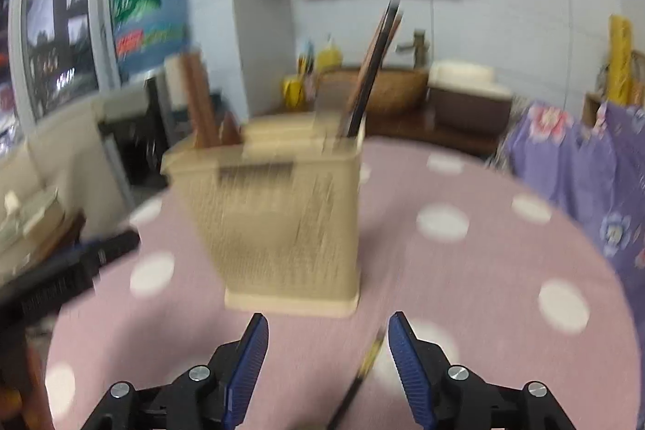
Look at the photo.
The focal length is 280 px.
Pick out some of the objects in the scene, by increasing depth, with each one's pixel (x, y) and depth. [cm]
beige plastic utensil holder: [275, 213]; 18.8 cm
dark brown container: [485, 113]; 56.0 cm
brown woven basket: [395, 91]; 68.9 cm
yellow bottle: [331, 57]; 95.9 cm
yellow cup: [293, 95]; 100.6 cm

